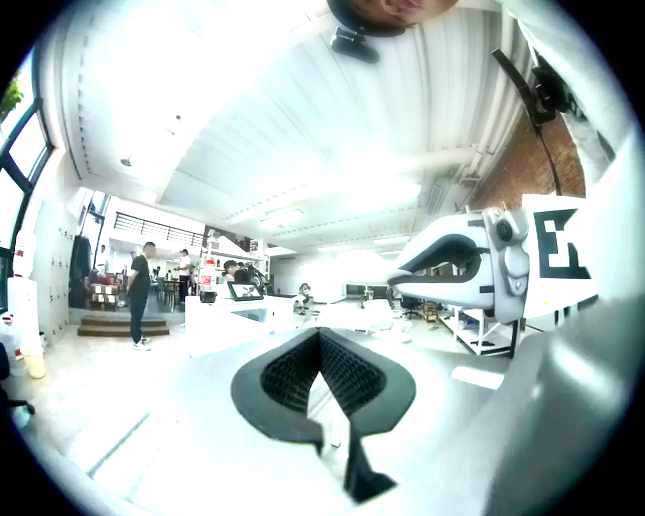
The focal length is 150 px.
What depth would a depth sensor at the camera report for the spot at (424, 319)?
About 10.9 feet
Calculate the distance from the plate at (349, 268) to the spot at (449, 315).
About 13.6 feet
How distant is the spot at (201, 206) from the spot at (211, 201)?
About 1.2 feet
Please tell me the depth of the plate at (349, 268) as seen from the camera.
About 0.5 feet
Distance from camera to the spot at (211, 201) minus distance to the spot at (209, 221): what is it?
About -1.9 feet
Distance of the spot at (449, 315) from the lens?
About 9.0 feet
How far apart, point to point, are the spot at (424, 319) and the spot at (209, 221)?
About 19.8 feet
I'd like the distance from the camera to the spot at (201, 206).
About 9.0 feet
